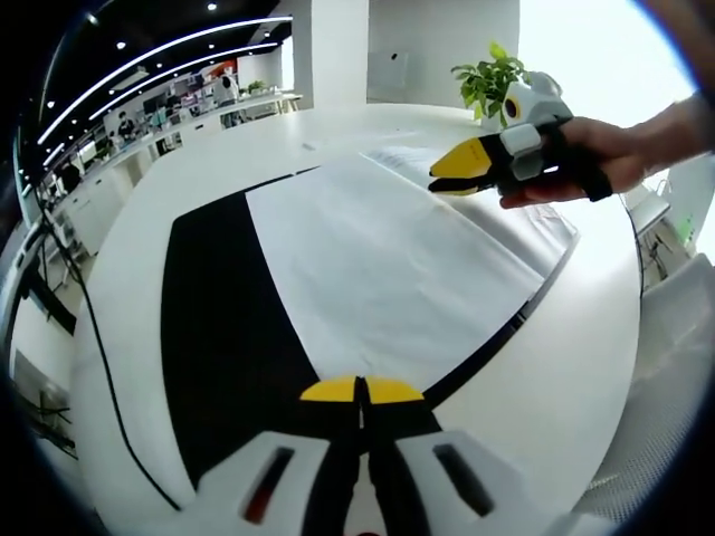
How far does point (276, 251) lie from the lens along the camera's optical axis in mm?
195

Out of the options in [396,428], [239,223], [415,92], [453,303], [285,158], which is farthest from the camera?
[415,92]

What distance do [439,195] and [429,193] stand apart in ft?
0.039

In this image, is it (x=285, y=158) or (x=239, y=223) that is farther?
(x=285, y=158)

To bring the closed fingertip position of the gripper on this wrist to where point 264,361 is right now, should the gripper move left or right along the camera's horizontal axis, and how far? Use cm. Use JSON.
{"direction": "left", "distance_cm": 6.2}

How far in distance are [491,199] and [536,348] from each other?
19.0 centimetres

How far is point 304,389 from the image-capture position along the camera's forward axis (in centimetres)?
11.7

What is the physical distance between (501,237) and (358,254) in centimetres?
14.1

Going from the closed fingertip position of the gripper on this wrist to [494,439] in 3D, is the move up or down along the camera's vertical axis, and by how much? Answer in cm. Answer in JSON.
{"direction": "down", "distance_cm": 4.0}

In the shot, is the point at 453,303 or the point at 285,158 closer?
the point at 453,303

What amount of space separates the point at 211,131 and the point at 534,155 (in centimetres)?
234.1

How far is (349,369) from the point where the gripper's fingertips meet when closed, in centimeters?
1.4

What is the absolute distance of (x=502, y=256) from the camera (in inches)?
7.16

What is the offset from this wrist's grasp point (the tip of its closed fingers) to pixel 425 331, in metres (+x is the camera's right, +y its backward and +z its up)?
(0.037, -0.026, 0.019)

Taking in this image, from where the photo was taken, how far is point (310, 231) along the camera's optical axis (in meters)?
0.212

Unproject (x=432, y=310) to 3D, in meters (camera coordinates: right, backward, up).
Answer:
(0.049, -0.151, -0.029)

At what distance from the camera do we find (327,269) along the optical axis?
0.587 ft

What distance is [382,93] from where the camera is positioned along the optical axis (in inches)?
107.21

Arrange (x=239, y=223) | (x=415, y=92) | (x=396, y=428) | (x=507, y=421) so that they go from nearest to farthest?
(x=396, y=428), (x=507, y=421), (x=239, y=223), (x=415, y=92)

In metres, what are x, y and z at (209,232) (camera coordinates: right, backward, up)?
(-0.166, -0.219, 0.039)

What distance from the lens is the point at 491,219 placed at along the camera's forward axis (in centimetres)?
21.9

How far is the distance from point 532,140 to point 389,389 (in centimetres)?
19.8

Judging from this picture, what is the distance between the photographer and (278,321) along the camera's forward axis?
0.486 feet

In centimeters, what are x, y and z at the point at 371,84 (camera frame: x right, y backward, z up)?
(16.8, -274.4, 276.5)

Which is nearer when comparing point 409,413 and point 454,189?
point 409,413

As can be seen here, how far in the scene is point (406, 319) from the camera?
0.483 feet

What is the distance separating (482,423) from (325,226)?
202 millimetres
